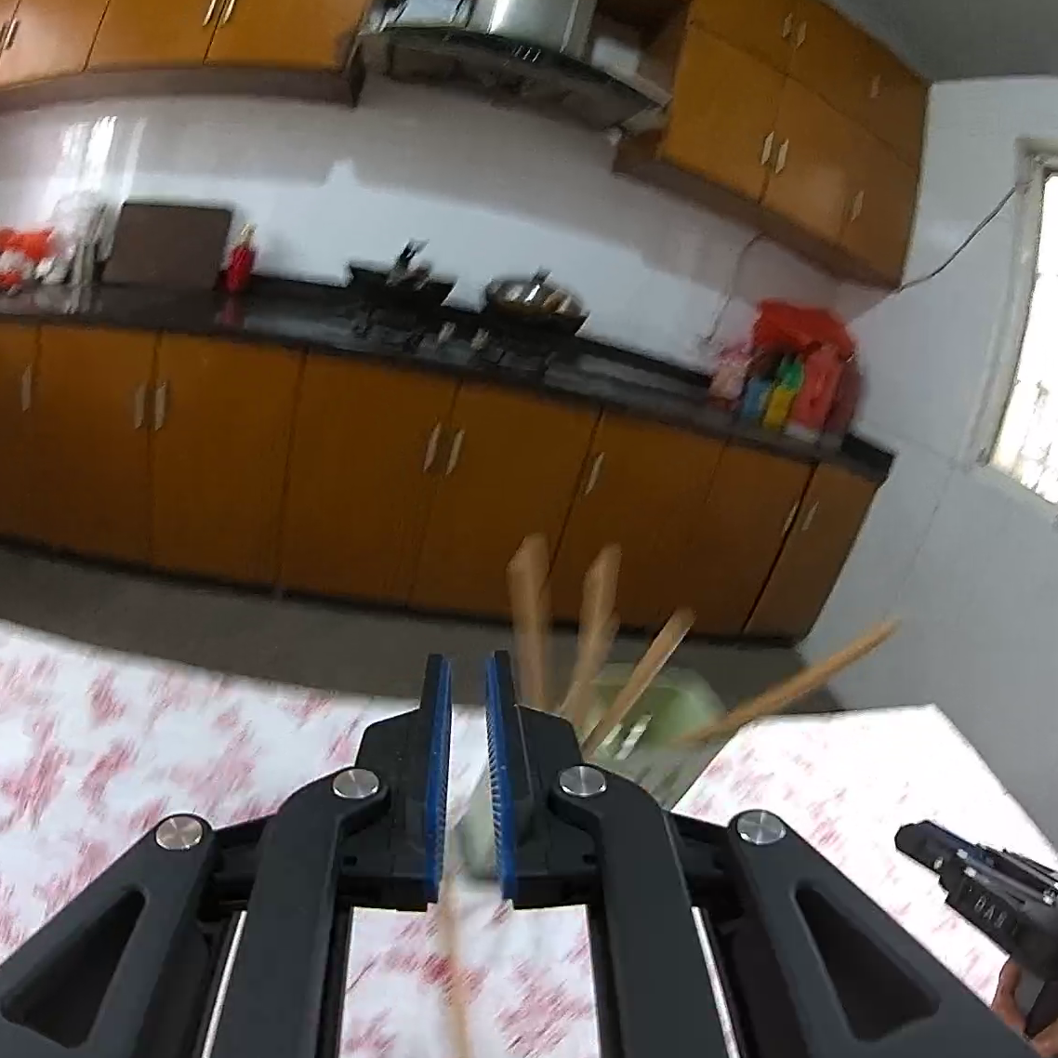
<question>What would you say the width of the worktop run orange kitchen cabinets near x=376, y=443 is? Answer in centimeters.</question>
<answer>37.9cm.</answer>
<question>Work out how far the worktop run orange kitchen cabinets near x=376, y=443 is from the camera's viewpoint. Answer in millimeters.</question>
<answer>1400mm.</answer>
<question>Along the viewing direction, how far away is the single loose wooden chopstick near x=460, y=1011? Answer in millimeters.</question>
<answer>238mm.</answer>
